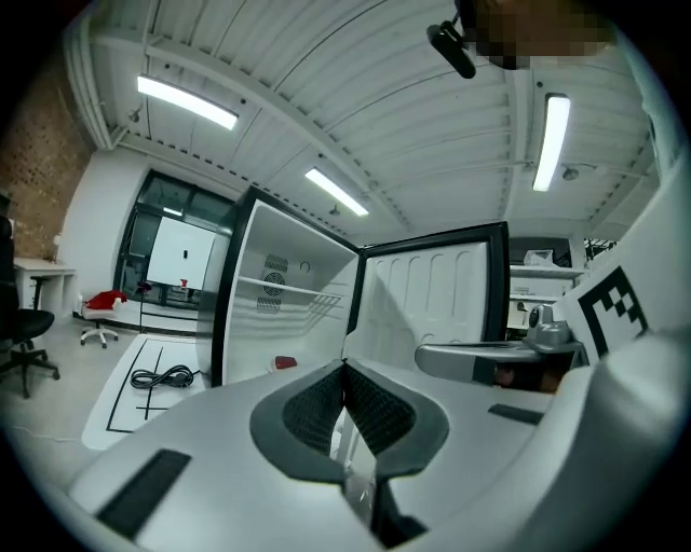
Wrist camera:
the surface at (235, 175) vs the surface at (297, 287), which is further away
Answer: The surface at (235, 175) lies farther out.
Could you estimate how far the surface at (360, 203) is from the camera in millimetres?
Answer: It's roughly 2489 millimeters from the lens.
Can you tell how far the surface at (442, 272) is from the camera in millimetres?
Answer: Looks like 332 millimeters.
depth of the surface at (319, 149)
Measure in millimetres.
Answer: The surface at (319, 149) sits about 1656 millimeters away.
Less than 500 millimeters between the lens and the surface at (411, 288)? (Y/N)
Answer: Y
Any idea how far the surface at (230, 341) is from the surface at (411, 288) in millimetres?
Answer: It comes to 546 millimeters.
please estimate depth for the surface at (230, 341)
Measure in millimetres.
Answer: 428 millimeters from the camera.
